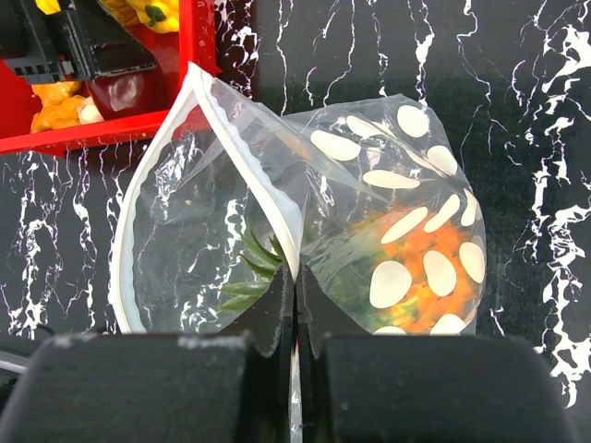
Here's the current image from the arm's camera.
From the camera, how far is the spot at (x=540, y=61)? About 31 cm.
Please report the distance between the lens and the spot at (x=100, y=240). About 44 cm.
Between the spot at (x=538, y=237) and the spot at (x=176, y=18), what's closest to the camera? The spot at (x=538, y=237).
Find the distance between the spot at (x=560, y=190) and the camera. About 30 cm.
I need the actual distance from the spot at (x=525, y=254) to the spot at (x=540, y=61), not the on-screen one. About 17 cm.
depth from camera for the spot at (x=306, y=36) About 37 cm.
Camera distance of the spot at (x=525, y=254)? About 31 cm.
